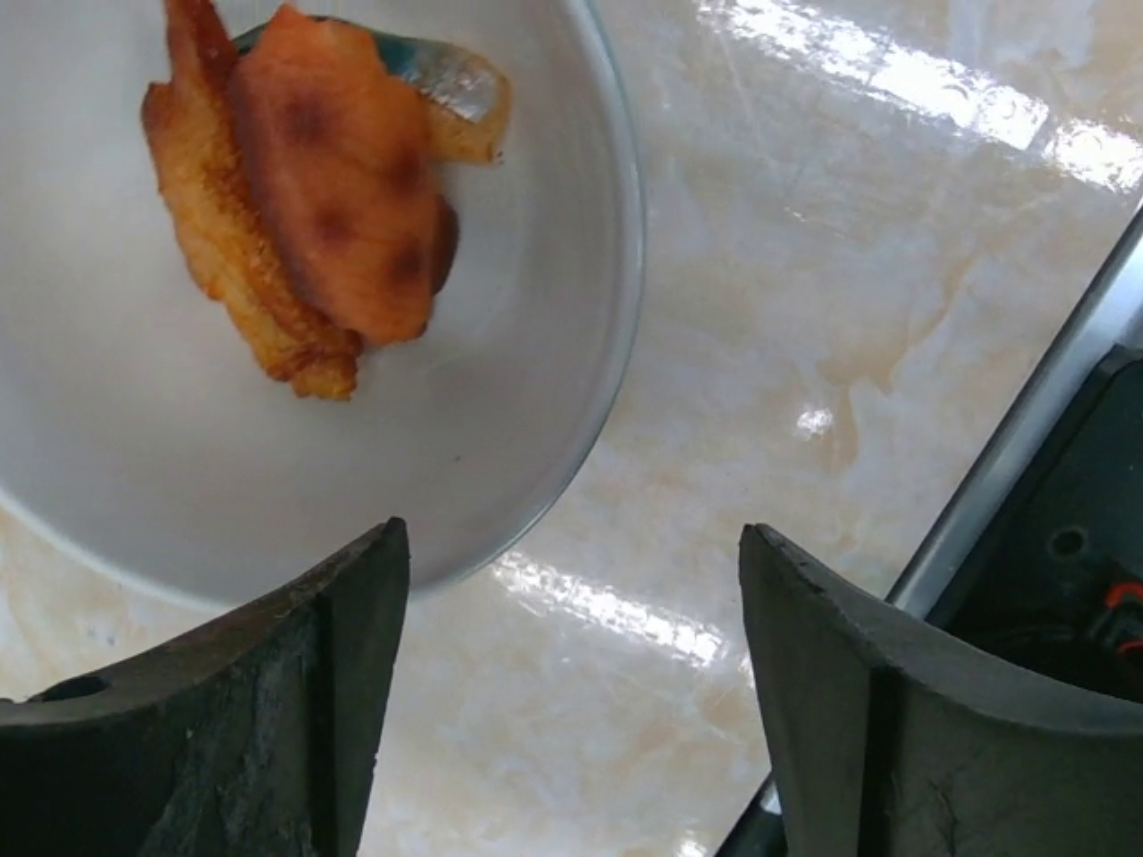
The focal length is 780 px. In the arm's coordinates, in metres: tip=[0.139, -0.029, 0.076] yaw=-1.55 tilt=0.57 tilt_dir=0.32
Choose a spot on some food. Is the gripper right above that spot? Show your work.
Food: at (311, 209)
Spot straight below the gripper: (623, 429)
Error right in the image ≈ -0.057 m
Error up in the image ≈ 0.060 m
Image right, in the arm's axes = (cos(yaw), sin(yaw)) = (cos(-1.55), sin(-1.55)) = (0.021, -1.000)
Image up, in the arm's axes = (-sin(yaw), cos(yaw)) = (1.000, 0.021)
Move = error right · image right + error up · image up = -0.057 · (0.021, -1.000) + 0.060 · (1.000, 0.021) = (0.059, 0.058) m
New position = tip + move = (0.139, -0.029) + (0.059, 0.058) = (0.198, 0.029) m
Distance to move = √(0.059² + 0.058²) = 0.083 m
Lined up (within 0.02 m)? 0.083 ≥ 0.02, so no
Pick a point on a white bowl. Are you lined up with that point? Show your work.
White bowl: at (54, 347)
Spot straight below the gripper: (623, 429)
Error right in the image ≈ -0.122 m
Error up in the image ≈ 0.030 m
Image right, in the arm's axes = (cos(yaw), sin(yaw)) = (cos(-1.55), sin(-1.55)) = (0.021, -1.000)
Image up, in the arm's axes = (-sin(yaw), cos(yaw)) = (1.000, 0.021)
Move = error right · image right + error up · image up = -0.122 · (0.021, -1.000) + 0.030 · (1.000, 0.021) = (0.027, 0.123) m
New position = tip + move = (0.139, -0.029) + (0.027, 0.123) = (0.166, 0.094) m
Distance to move = √(0.027² + 0.123²) = 0.126 m
Lined up (within 0.02 m)? 0.126 ≥ 0.02, so no
